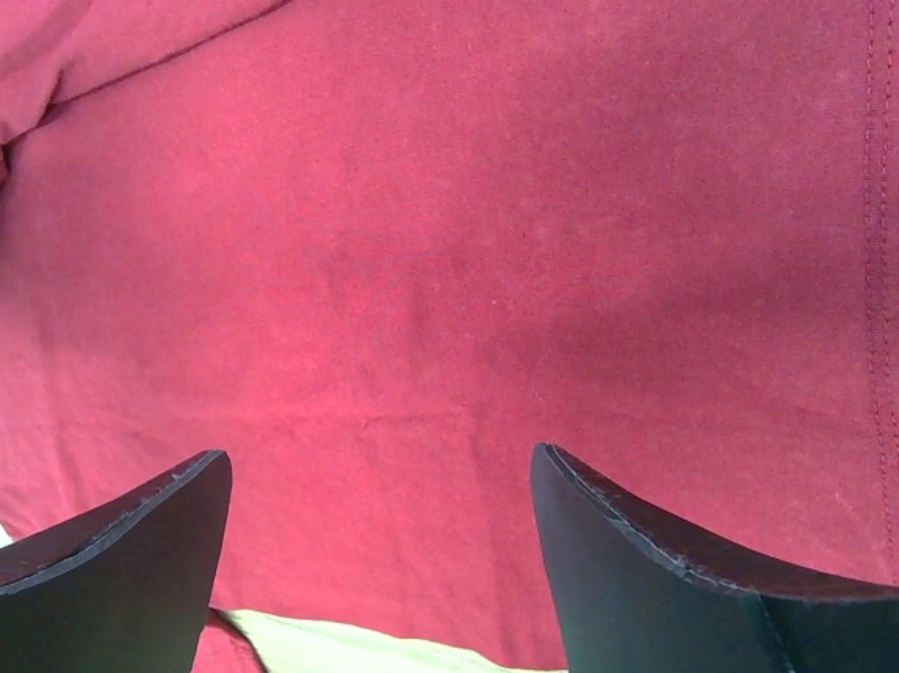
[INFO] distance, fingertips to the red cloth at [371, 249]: 104 mm
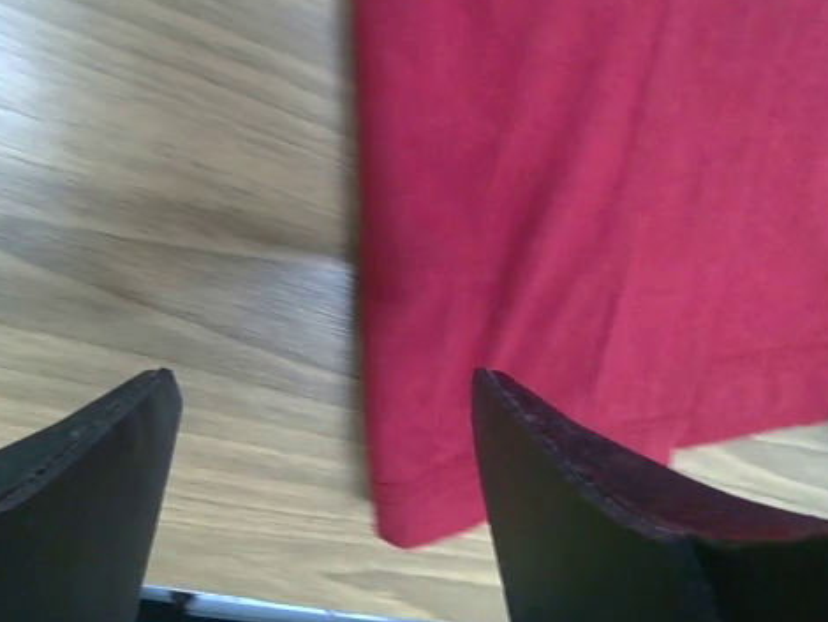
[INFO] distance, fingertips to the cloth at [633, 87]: 103 mm
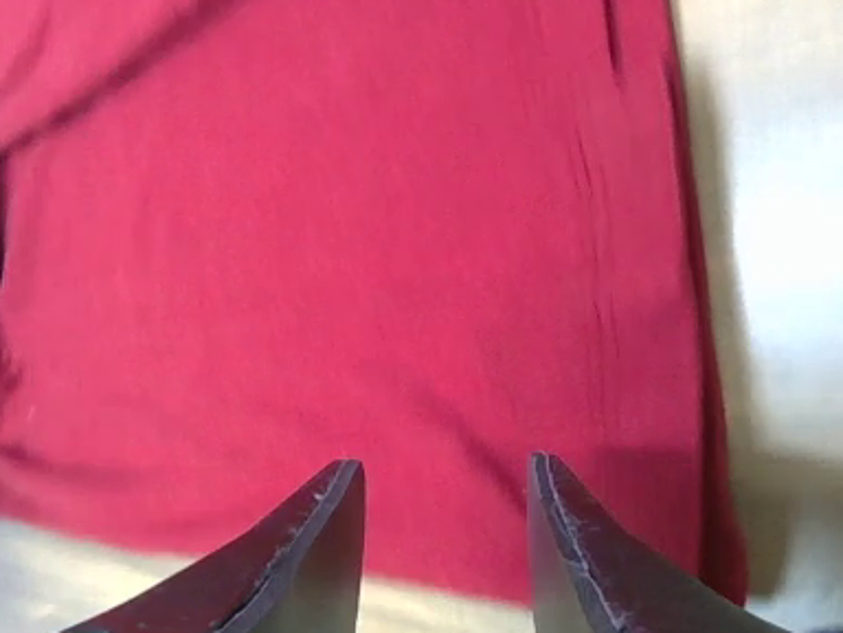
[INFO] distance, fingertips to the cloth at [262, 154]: 145 mm
